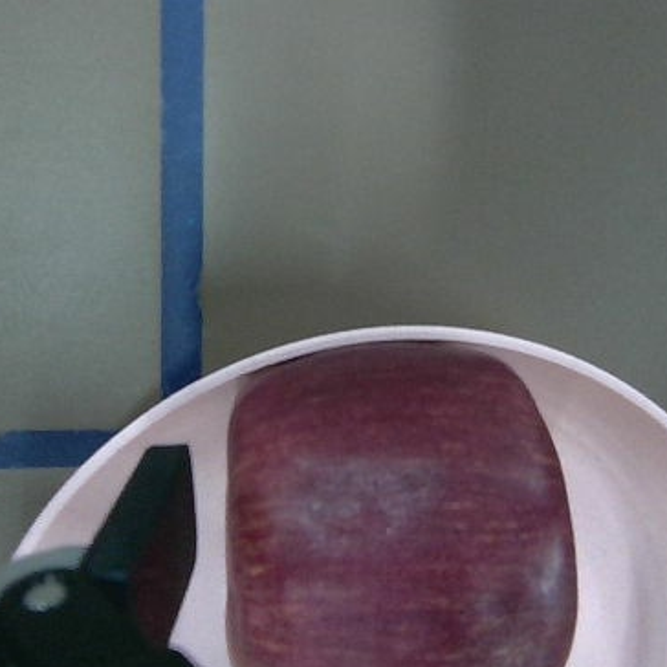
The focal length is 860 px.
Up/down (gripper camera) from the tool axis to the plate @ <662, 634>: down
end effector aim correction toward the apple @ <402, 548> (millimetres; count left and down as positive): 8, 7
the plate @ <662, 634> lateral position vs fingertips (millimetres; positive means left): -63
